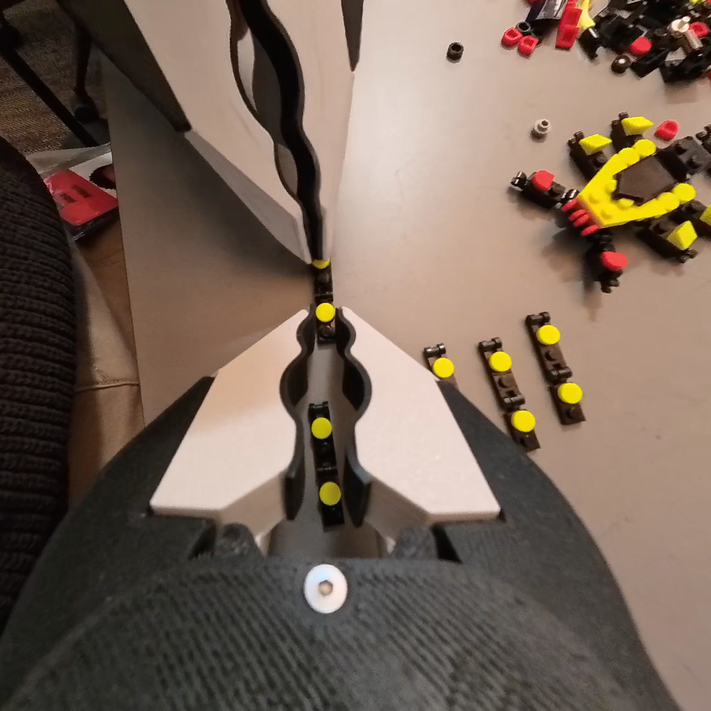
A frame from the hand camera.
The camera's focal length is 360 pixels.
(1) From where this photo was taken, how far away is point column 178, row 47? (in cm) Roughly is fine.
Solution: 9 cm
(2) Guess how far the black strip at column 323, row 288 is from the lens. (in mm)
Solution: 153 mm
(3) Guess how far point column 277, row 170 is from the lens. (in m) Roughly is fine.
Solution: 0.12 m
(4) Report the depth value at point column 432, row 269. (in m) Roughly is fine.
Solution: 0.16 m
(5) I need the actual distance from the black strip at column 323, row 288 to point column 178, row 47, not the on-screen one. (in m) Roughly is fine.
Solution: 0.09 m
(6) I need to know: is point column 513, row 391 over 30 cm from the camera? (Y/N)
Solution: N
